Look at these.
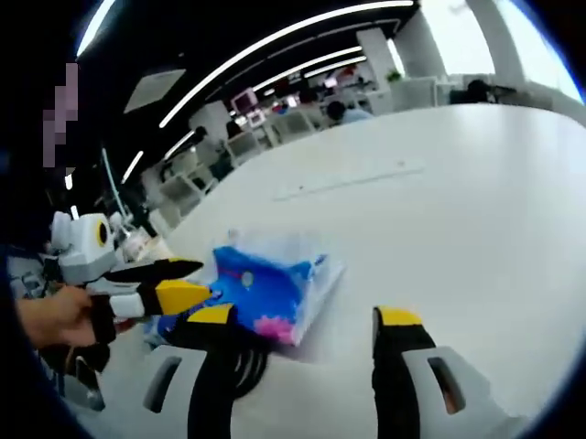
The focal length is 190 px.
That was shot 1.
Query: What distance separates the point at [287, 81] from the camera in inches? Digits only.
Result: 101.7
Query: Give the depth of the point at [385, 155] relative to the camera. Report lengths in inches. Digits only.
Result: 14.2
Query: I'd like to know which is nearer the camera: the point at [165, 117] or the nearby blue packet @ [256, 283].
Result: nearby blue packet @ [256, 283]
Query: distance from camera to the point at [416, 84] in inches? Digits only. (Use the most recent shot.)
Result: 41.1
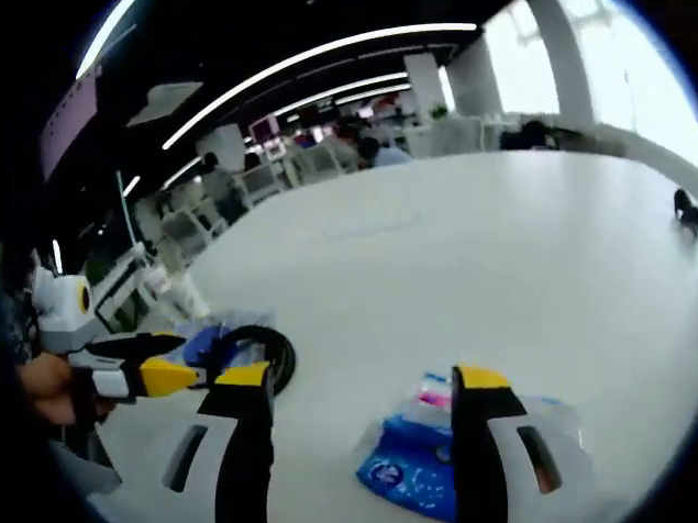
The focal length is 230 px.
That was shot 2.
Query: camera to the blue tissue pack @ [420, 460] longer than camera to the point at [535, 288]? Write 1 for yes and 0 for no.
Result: 0
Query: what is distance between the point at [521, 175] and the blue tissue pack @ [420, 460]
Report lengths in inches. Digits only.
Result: 27.1
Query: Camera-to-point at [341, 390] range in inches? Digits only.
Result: 7.4
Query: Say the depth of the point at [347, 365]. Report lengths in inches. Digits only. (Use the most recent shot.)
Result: 8.3
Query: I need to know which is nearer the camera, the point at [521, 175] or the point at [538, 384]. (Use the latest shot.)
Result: point at [538, 384]
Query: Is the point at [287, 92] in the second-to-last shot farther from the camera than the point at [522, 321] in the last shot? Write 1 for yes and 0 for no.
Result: 1
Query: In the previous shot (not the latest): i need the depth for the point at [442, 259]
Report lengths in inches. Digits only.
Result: 5.6
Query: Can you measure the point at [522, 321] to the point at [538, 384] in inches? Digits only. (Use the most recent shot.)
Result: 2.8
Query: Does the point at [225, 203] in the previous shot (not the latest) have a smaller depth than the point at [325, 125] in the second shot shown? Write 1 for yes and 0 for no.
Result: 1
